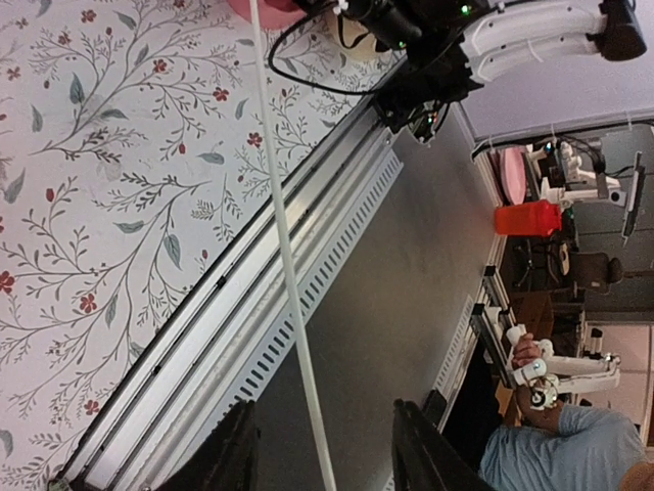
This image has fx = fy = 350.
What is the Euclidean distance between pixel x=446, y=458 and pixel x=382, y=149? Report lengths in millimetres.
Approximately 494 mm.
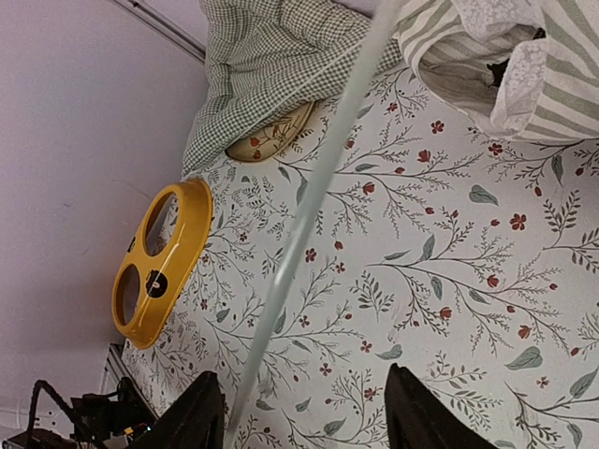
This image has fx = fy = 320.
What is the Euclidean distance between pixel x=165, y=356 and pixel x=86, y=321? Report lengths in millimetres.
Approximately 279 mm.
